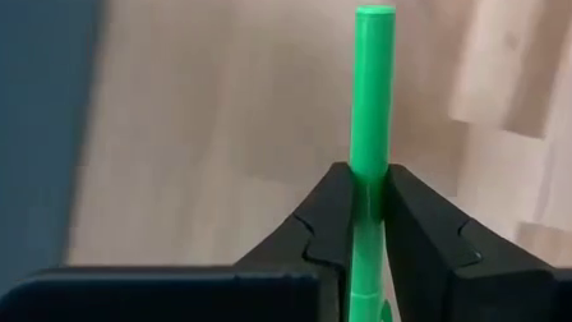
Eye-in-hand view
(1) Depth estimate for the green pen located at (376, 15), please.
Solution: Maybe 0.090 metres.
